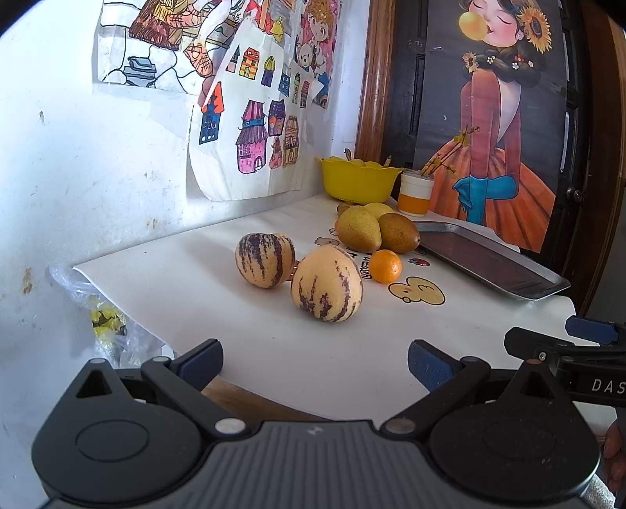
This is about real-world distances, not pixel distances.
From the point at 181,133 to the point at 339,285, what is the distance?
0.233 metres

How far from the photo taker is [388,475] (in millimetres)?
44

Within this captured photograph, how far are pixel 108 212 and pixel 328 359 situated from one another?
22.0 centimetres

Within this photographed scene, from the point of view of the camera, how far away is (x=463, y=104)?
2.594 ft

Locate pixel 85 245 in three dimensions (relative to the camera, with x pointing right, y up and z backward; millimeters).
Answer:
(-193, 21, -187)

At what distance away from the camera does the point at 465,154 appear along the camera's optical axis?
858 millimetres

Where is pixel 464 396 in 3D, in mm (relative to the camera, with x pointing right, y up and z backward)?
(42, -35, -68)

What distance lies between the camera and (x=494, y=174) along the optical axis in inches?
33.41

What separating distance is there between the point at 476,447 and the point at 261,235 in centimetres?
20.2

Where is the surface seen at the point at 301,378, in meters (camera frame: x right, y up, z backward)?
(-0.007, -0.060, -0.155)

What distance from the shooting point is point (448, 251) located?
0.419 metres

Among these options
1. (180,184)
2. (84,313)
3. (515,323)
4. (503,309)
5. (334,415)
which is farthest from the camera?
(180,184)

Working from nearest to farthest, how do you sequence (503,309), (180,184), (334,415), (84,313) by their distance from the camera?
1. (334,415)
2. (84,313)
3. (503,309)
4. (180,184)

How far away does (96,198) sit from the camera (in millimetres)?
187

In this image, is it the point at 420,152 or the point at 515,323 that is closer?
the point at 515,323

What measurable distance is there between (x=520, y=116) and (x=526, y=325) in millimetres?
949

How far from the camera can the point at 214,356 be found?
4.96 inches

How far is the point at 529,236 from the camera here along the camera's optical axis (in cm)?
88.1

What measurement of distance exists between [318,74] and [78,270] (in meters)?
0.625

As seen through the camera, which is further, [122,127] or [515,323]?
[515,323]

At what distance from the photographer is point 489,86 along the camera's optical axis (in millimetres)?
732

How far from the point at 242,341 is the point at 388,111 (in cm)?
98.1

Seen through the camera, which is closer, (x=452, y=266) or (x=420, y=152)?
(x=452, y=266)
